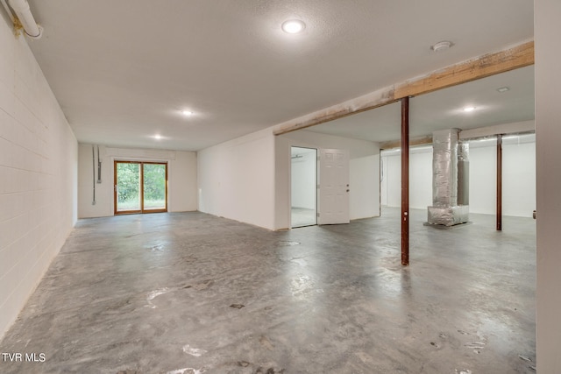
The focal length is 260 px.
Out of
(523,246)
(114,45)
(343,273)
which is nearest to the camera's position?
(114,45)

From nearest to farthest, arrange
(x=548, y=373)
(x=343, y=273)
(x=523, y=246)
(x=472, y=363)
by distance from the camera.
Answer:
1. (x=548, y=373)
2. (x=472, y=363)
3. (x=343, y=273)
4. (x=523, y=246)

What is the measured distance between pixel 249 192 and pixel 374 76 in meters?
4.56

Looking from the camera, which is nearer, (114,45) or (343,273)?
(114,45)

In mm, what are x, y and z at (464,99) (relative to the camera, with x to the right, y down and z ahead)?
(2953, -1409, 4160)

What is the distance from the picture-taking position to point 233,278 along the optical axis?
10.0ft

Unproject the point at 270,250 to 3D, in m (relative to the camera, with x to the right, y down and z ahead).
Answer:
(-0.17, 1.05, 4.32)

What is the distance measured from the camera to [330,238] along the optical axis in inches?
206

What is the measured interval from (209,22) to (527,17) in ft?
8.36

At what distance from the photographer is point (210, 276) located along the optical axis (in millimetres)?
3123

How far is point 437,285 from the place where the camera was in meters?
2.85

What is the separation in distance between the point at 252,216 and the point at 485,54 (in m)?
5.52

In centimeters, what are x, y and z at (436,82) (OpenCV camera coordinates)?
(185, -124, 308)

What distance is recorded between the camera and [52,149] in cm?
370

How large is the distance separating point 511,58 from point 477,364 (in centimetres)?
270

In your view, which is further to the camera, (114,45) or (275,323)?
(114,45)

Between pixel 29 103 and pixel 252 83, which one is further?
pixel 252 83

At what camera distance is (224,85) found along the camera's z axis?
3.51 meters

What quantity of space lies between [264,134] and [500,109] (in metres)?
4.77

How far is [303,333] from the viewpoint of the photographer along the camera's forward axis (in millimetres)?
1950

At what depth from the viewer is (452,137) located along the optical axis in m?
6.36

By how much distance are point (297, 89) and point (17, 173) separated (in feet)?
10.4

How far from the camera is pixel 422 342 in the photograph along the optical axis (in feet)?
6.05
